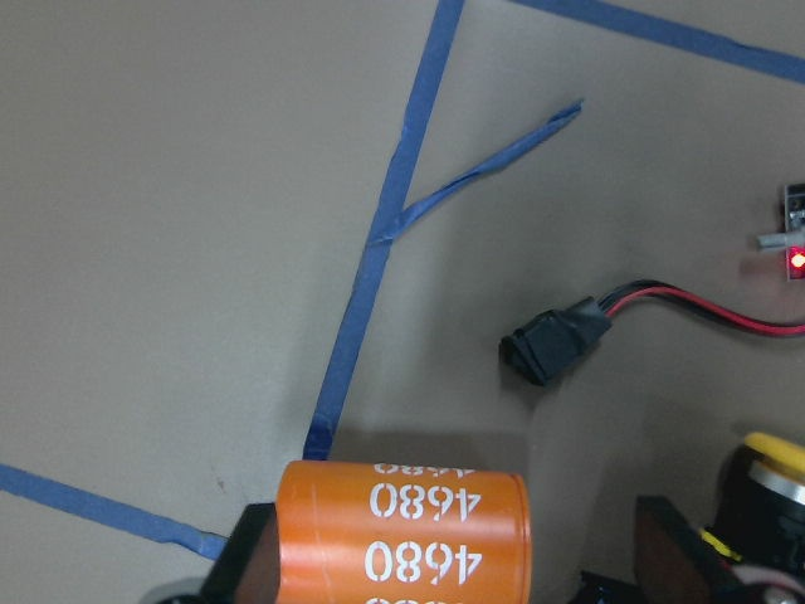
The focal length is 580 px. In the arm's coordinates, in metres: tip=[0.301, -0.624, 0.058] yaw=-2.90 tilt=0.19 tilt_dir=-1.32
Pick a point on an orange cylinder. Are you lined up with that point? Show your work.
Orange cylinder: pixel (403, 536)
Going straight down, the gripper lands at: (448, 501)
Error right in the picture: about -0.014 m
Error up in the picture: about -0.008 m
Picture right, in the arm's axes = (cos(yaw), sin(yaw)) = (cos(-2.90), sin(-2.90)) = (-0.971, -0.239)
Picture up, in the arm's axes = (-sin(yaw), cos(yaw)) = (0.239, -0.971)
Move = error right * picture right + error up * picture up = -0.014 * (-0.971, -0.239) + (-0.008) * (0.239, -0.971) = (0.012, 0.011) m
New position = tip + move = (0.301, -0.624) + (0.012, 0.011) = (0.313, -0.613) m
Distance to move = sqrt(0.012^2 + 0.011^2) = 0.016 m
Lined up (within 0.02 m)? 0.016 < 0.02, so yes
